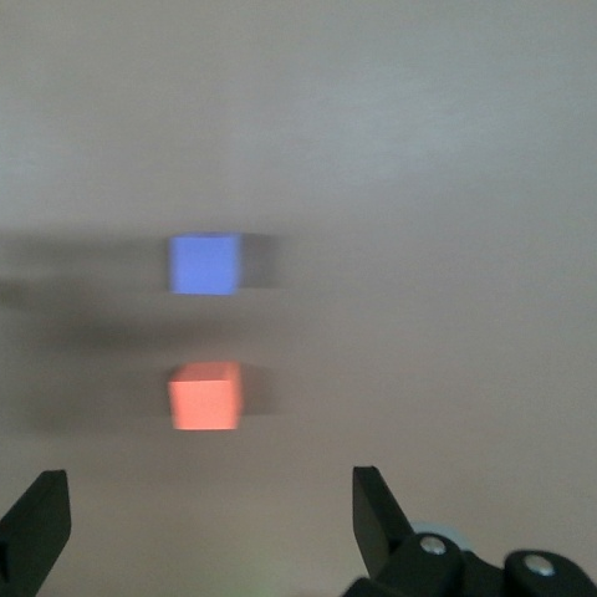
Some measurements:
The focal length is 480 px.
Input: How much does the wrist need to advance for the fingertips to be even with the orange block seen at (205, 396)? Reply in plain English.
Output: Something like 365 millimetres.
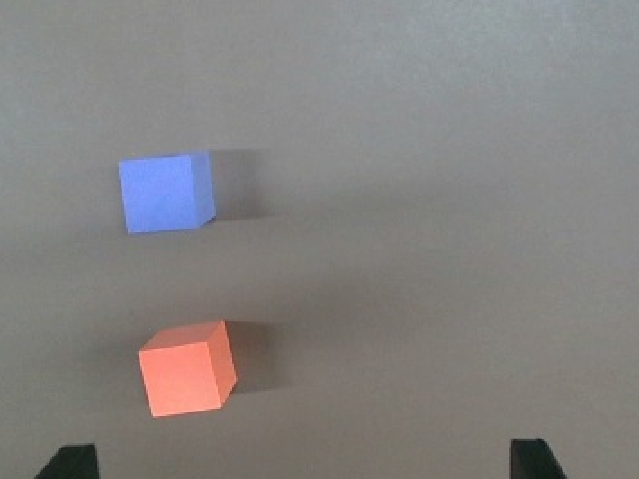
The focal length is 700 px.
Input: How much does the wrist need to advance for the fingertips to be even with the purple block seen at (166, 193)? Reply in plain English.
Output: Something like 407 millimetres.
